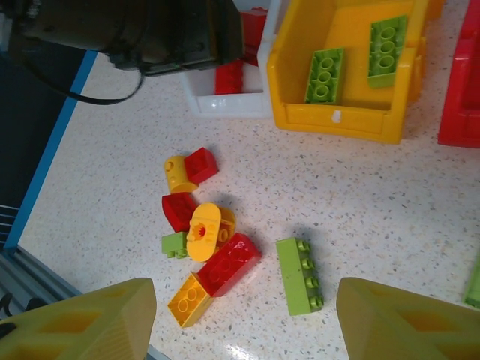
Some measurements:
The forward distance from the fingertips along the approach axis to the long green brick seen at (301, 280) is 0.117 metres.
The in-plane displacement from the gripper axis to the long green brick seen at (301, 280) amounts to 0.049 metres to the right and 0.111 metres down.
